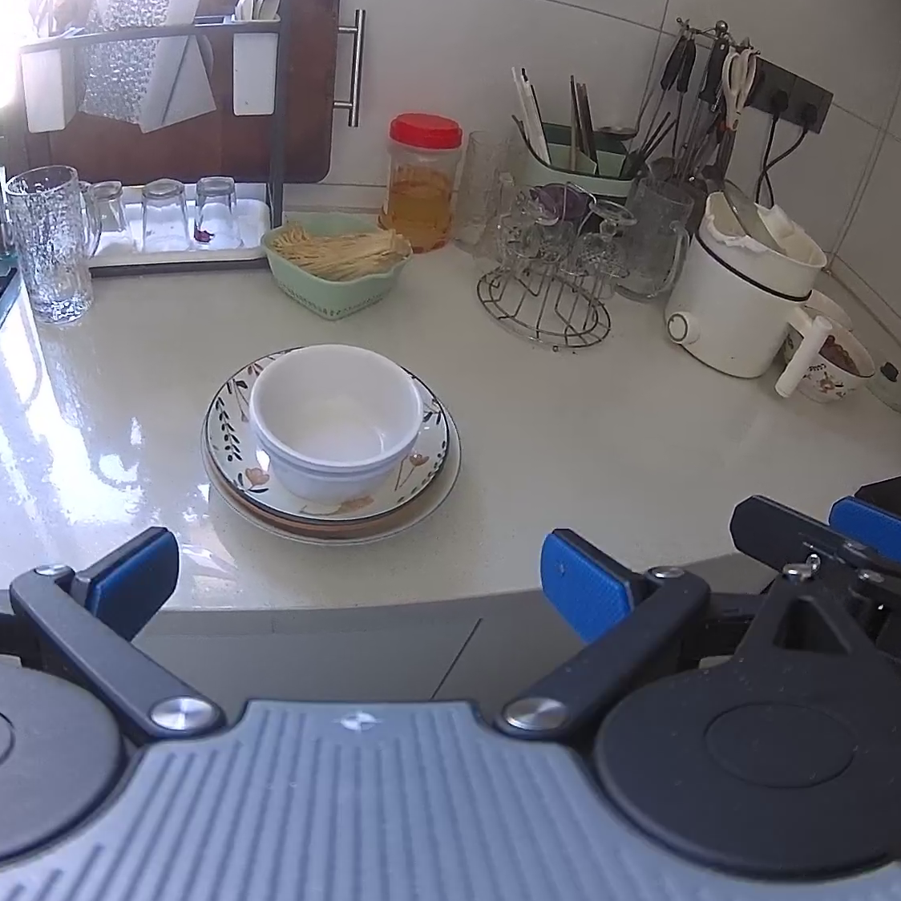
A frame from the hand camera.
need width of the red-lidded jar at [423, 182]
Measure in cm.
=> It's about 8.6 centimeters across.
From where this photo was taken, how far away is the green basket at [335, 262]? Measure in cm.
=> Close to 61.1 centimeters.
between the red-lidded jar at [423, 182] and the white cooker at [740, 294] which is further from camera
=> The red-lidded jar is the more distant one.
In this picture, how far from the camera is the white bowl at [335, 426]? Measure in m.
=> Roughly 0.468 meters from the viewpoint.
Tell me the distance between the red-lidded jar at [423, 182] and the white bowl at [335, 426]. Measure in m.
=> Estimated: 0.396 meters.
